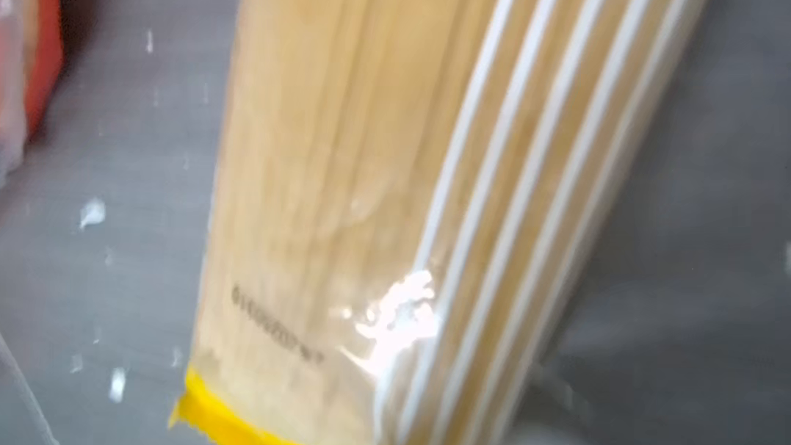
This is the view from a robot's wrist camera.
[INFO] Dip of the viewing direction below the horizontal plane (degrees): 56
